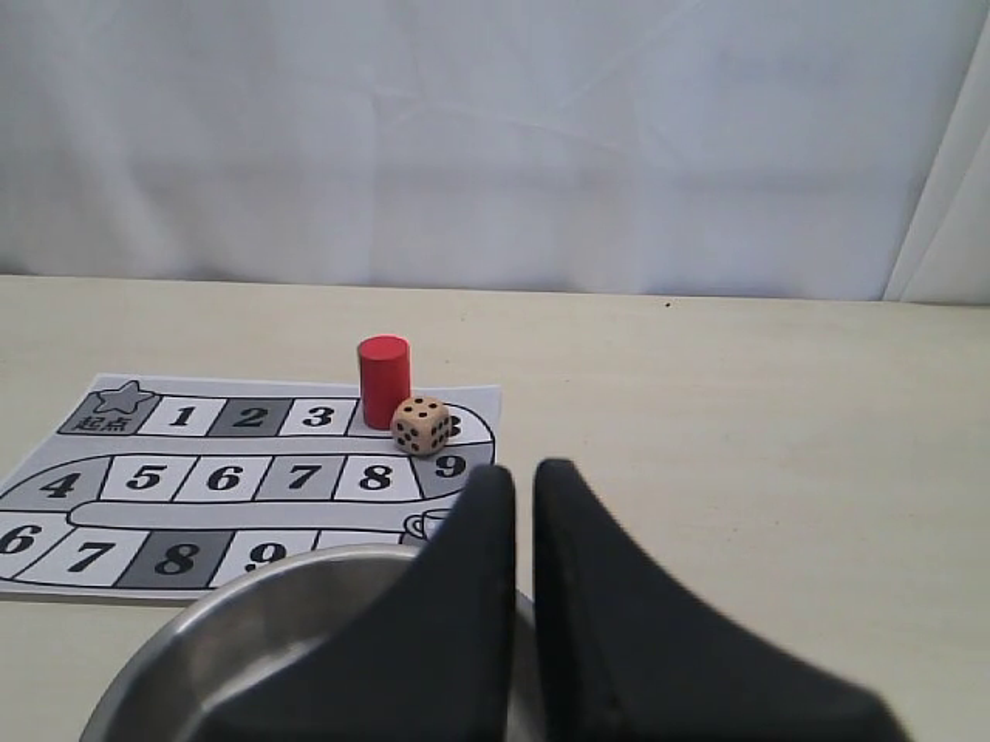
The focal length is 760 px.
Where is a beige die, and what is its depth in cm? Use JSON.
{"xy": [421, 421], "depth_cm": 47.3}
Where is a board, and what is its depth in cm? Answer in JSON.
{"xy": [174, 486], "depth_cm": 46.0}
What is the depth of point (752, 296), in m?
0.714
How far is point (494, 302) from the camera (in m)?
0.698
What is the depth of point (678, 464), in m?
0.484
